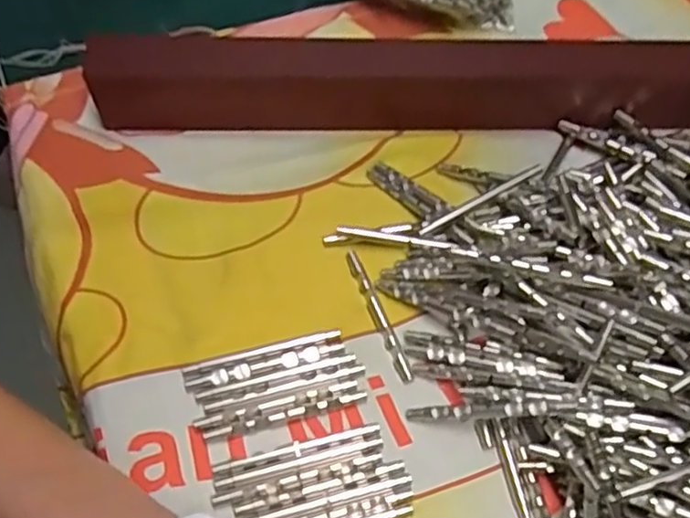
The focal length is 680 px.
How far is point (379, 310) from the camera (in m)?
0.307
